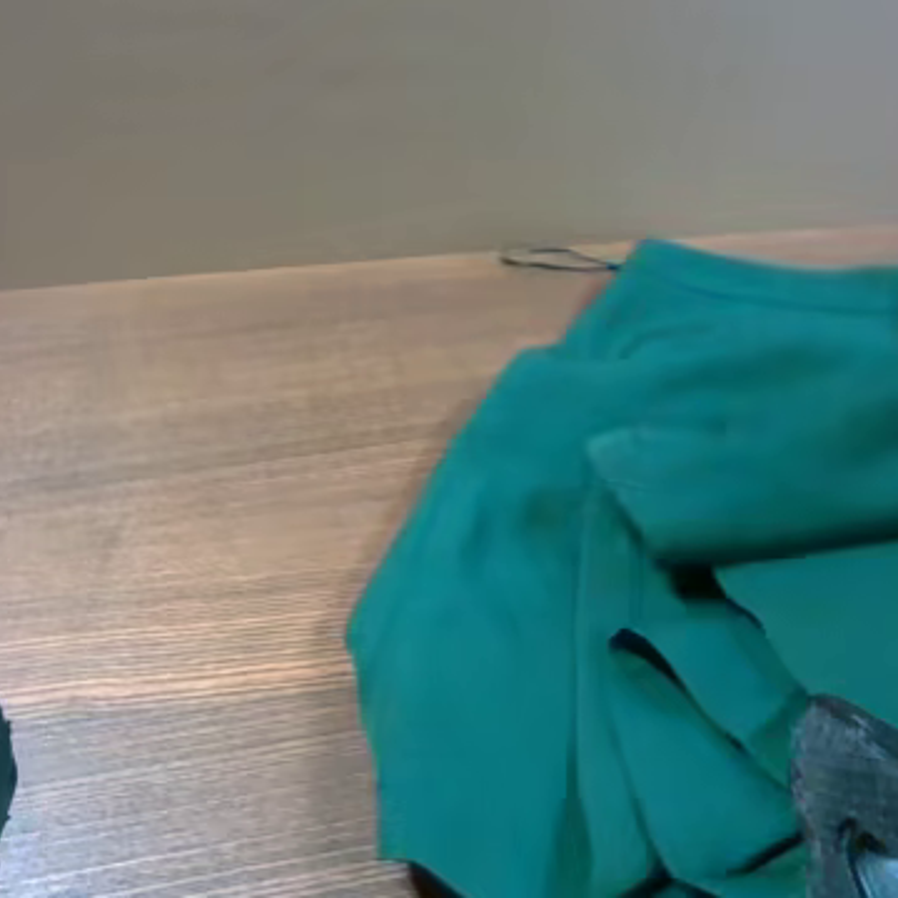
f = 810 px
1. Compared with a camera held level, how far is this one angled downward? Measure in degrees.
36 deg
